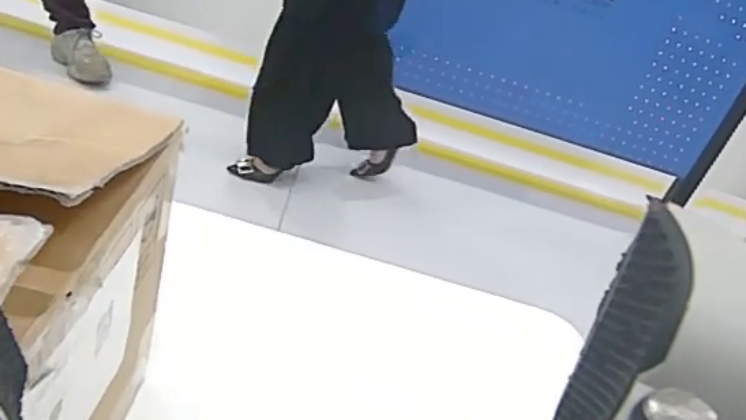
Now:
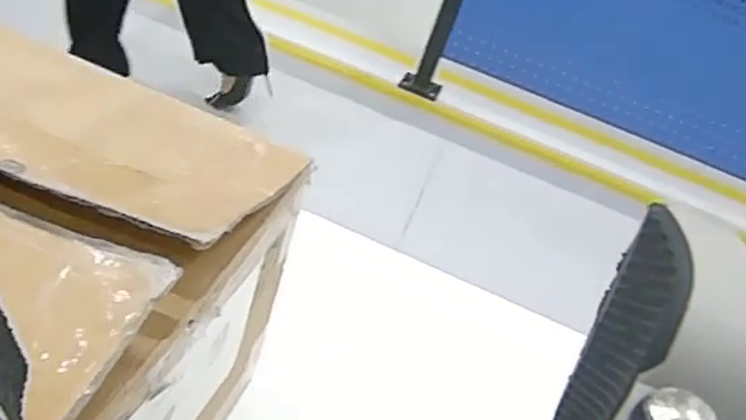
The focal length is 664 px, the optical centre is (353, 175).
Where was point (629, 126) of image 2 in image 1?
[476, 107]
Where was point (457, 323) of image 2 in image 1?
[350, 293]
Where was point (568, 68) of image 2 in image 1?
[413, 58]
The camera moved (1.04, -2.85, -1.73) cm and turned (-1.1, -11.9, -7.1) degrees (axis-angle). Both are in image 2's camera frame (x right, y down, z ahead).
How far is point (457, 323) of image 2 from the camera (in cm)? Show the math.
In image 1: (350, 293)
Lens distortion: small
Without the rotation = (350, 293) rotated by (1.1, 11.9, 7.1) degrees = (475, 289)
Disparity in y = 289 - 323 = -34 px
Pixels from centre = 289 - 175 = 114 px
Depth = (focal length · move down - pixels from centre · move ahead) / disparity = (664 · (-2.85) - 114 · (-1.73)) / (-34) = (-1892.4 - (-197.22)) / (-34) = -1695.18 / (-34) = 49.9 cm
